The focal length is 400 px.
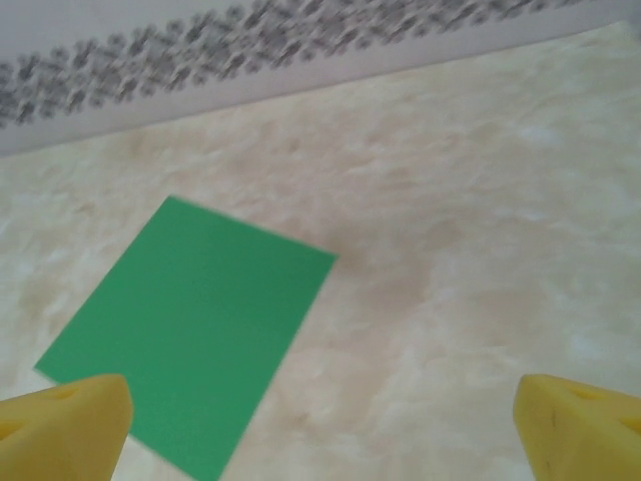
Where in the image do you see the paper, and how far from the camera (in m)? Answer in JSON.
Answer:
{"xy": [191, 332], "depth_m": 0.307}

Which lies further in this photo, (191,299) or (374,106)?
(374,106)

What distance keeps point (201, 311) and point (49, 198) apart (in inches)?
9.16

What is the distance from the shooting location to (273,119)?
42.1cm

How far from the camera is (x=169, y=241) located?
0.36 meters

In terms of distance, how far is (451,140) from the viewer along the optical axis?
0.38 metres

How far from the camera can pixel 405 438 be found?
0.818 feet

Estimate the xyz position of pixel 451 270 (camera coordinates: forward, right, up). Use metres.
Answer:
(0.305, 0.101, -0.020)

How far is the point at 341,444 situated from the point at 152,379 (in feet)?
0.48

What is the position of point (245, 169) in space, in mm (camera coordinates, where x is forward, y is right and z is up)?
(388, -74, 74)

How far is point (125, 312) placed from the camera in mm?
324

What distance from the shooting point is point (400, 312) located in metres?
0.29

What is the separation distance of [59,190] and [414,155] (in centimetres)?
36.7

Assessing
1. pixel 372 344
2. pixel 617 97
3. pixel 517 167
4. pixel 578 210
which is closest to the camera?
pixel 372 344

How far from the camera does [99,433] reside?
82mm

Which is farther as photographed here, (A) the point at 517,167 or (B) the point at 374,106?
(B) the point at 374,106

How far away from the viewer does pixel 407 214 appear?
0.34 m

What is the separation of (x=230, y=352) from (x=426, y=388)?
14.2cm
